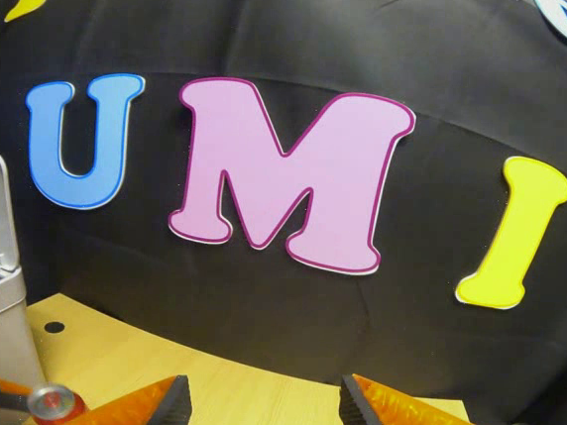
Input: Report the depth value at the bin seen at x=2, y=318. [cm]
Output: 27.2
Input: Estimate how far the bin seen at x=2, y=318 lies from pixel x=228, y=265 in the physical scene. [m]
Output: 0.375
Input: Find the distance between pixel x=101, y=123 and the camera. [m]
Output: 0.471
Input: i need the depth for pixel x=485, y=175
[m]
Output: 0.382
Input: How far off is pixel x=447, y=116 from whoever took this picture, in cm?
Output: 37.5
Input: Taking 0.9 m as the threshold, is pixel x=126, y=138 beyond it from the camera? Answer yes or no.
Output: No.
